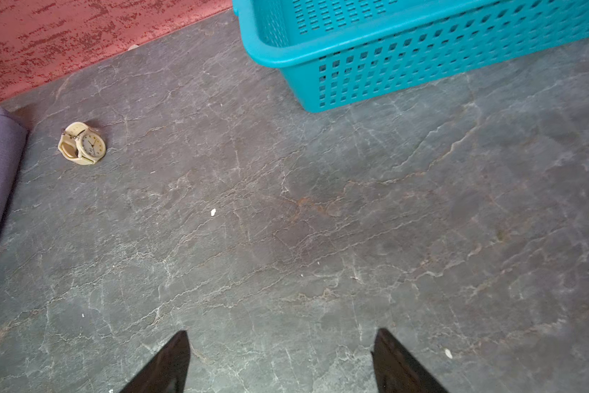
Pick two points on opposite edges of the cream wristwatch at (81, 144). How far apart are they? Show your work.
Actual span: about 4.7 cm
Opposite edges: (70, 160), (93, 129)
Span in pixels = sqrt((93 - 70)^2 + (160 - 129)^2) = 39 px
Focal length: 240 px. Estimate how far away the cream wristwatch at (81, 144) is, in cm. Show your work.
Depth = focal length * actual span / span in pixels = 240 * 4.7 / 39 = 28.9 cm
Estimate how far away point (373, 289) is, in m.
0.20
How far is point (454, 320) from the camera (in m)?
0.18
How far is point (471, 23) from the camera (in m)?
0.17
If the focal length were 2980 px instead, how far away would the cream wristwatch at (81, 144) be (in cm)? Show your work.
Depth = focal length * actual span / span in pixels = 2980 * 4.7 / 39 = 359.1 cm
